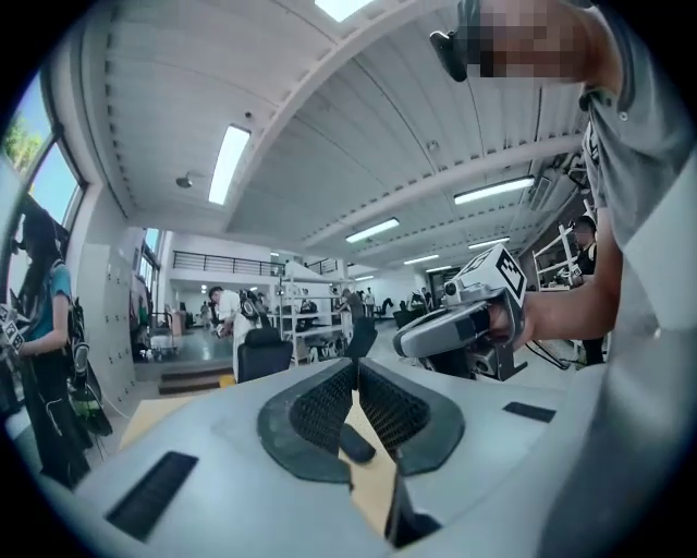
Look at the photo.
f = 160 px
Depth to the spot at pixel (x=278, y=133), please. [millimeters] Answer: 926
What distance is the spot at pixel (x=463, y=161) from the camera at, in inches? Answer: 64.3
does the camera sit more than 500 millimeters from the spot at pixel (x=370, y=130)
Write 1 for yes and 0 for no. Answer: 1
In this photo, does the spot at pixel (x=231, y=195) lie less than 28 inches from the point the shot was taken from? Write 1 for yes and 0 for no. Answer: 0
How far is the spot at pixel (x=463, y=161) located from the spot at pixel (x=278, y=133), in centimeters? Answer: 217.1
